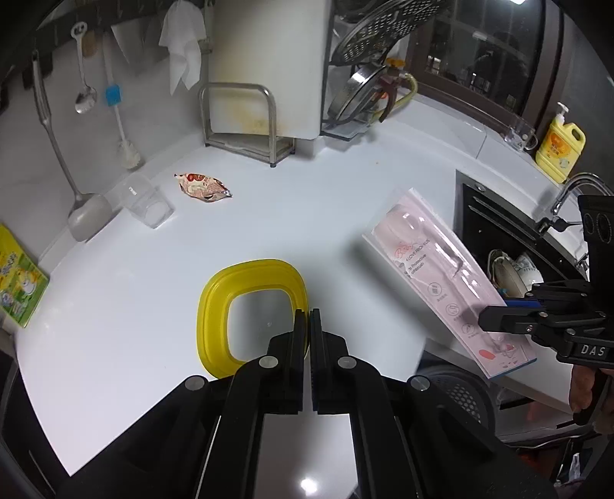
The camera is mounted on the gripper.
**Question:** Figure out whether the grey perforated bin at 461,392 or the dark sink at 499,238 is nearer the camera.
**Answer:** The grey perforated bin

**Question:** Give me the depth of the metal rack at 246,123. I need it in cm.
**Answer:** 40.8 cm

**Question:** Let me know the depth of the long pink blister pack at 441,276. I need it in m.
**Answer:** 0.149 m

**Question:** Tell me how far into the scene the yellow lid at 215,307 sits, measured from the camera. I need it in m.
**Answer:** 0.142 m

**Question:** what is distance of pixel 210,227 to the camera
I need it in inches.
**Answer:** 13.3 in

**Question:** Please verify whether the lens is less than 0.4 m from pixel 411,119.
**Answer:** Nope

